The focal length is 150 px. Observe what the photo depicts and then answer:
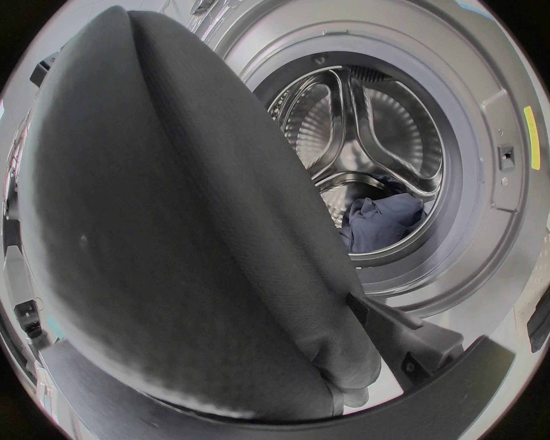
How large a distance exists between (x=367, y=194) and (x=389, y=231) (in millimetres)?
168

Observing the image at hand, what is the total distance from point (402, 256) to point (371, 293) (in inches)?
2.80

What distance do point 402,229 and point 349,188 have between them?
0.21 meters

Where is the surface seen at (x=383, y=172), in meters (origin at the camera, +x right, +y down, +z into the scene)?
(0.284, -0.124, 0.326)

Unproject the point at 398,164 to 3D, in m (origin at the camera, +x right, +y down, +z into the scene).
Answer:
(0.315, -0.141, 0.297)

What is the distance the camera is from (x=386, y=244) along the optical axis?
25.7cm

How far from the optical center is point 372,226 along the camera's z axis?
0.932ft

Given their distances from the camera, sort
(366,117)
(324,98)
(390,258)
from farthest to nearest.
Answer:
(324,98)
(366,117)
(390,258)

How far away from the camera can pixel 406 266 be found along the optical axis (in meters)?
0.15

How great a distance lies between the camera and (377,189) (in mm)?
364

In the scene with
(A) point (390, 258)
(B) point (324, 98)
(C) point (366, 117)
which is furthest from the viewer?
(B) point (324, 98)

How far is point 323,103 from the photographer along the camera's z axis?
33.7 centimetres

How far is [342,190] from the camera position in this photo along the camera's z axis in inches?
17.10

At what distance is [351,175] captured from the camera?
0.38 metres

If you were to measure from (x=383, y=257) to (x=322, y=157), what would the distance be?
320mm

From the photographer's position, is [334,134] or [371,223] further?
[334,134]

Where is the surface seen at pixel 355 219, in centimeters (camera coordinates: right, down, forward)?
(18.6, 0.0, 32.3)

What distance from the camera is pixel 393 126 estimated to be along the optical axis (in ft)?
0.88

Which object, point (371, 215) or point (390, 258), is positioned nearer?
point (390, 258)

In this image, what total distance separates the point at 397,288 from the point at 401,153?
0.33 meters

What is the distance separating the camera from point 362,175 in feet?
1.19

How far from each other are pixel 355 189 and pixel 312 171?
0.14 meters

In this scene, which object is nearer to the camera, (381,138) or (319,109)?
(381,138)
